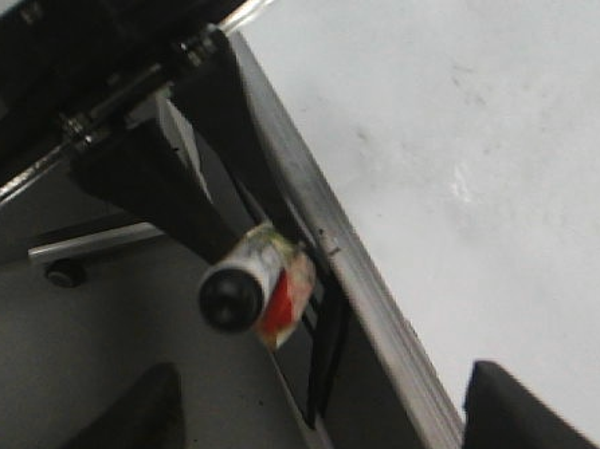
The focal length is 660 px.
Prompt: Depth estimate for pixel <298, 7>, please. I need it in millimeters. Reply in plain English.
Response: The depth of pixel <298, 7> is 387 millimeters.

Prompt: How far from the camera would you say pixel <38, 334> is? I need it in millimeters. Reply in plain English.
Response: The distance from the camera to pixel <38, 334> comes out to 1264 millimeters.

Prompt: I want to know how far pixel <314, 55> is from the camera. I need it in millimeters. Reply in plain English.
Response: The depth of pixel <314, 55> is 368 millimeters.

